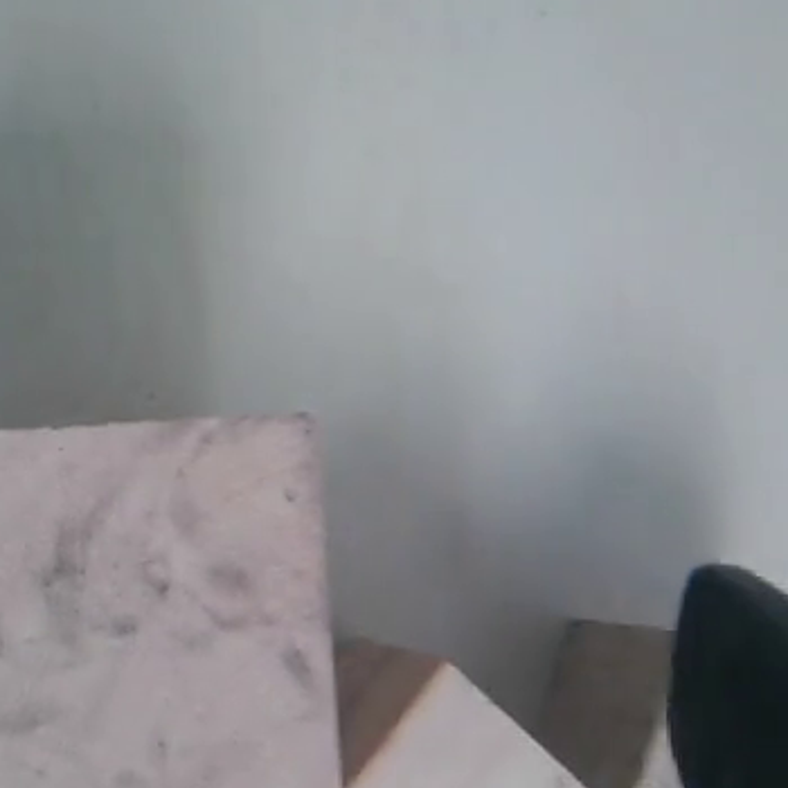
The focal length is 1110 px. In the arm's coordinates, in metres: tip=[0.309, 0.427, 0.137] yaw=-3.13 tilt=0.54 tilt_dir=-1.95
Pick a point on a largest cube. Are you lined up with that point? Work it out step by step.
Largest cube: pixel (104, 638)
Where the gripper would land: (174, 579)
Offset right in the picture ≈ -0.011 m
Offset up in the picture ≈ -0.010 m
Picture right, in the arm's axes = (cos(yaw), sin(yaw)) = (cos(-3.13), sin(-3.13)) = (-1.000, -0.012)
Picture up, in the arm's axes = (-sin(yaw), cos(yaw)) = (0.012, -1.000)
Move = offset right × picture right + offset up × picture up = -0.011 × (-1.000, -0.012) + (-0.010) × (0.012, -1.000) = (0.011, 0.010) m
Target = tip + move = (0.309, 0.427) + (0.011, 0.010) = (0.320, 0.437) m
Length of the move = √(0.011² + 0.010²) = 0.015 m
Lined up (within 0.02 m)? 0.015 < 0.02, so yes
